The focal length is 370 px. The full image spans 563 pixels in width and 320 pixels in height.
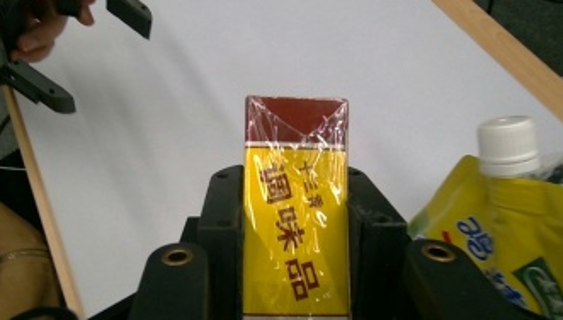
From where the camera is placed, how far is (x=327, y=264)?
3.28 inches

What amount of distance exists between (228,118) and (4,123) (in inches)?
41.97

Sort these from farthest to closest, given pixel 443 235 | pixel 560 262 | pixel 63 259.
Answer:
pixel 63 259 → pixel 443 235 → pixel 560 262

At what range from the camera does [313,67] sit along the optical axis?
0.431 m

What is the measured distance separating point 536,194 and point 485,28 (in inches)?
17.22

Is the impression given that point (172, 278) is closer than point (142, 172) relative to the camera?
Yes

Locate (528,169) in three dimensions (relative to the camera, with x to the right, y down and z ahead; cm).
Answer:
(9.7, 0.4, 15.3)

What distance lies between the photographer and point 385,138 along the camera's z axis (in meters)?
0.394

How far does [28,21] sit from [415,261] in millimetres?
318

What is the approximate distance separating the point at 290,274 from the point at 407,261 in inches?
1.00

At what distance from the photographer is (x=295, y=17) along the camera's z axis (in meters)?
0.465

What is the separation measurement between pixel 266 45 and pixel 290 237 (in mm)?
388

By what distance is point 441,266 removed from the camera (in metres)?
0.067

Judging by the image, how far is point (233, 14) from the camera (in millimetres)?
459

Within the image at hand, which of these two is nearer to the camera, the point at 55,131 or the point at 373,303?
the point at 373,303

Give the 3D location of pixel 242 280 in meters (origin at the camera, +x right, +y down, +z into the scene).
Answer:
(-0.009, 0.026, 0.079)

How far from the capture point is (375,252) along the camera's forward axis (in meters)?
0.076

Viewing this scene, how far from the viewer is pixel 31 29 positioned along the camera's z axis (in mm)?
266

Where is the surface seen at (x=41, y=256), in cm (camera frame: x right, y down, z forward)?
(-22.3, 8.9, 32.3)

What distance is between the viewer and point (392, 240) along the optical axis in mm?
75

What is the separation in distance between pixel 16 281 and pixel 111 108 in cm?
18.6

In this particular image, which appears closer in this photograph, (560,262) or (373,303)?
(373,303)

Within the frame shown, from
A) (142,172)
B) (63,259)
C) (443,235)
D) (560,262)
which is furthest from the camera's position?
(142,172)
